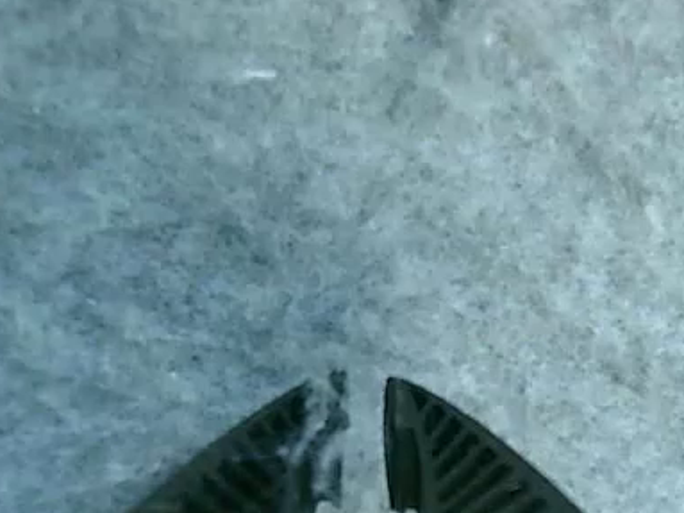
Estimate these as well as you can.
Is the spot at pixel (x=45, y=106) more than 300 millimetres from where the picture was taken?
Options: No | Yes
No

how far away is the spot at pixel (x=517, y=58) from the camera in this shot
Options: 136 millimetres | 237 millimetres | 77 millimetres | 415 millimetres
136 millimetres

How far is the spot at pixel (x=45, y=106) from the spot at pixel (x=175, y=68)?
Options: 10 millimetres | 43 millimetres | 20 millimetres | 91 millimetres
20 millimetres

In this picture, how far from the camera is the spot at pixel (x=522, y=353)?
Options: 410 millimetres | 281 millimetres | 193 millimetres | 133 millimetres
133 millimetres

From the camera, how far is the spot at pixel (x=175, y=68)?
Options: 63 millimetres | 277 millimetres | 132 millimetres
132 millimetres

